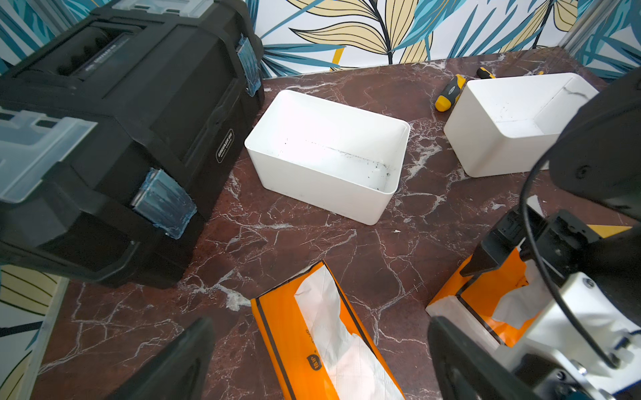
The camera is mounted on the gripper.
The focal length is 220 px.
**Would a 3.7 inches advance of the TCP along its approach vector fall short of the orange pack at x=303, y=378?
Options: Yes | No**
No

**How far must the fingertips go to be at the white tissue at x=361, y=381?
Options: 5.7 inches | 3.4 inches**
5.7 inches

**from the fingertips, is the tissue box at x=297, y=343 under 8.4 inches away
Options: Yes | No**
Yes

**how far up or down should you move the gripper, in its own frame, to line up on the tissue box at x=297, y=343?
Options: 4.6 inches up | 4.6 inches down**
4.6 inches down

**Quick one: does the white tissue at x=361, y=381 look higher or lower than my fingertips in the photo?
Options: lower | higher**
lower

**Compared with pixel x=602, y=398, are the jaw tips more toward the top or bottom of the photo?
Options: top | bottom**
top

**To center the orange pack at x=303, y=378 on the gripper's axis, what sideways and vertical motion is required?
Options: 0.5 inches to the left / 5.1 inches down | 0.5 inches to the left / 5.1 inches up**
0.5 inches to the left / 5.1 inches down

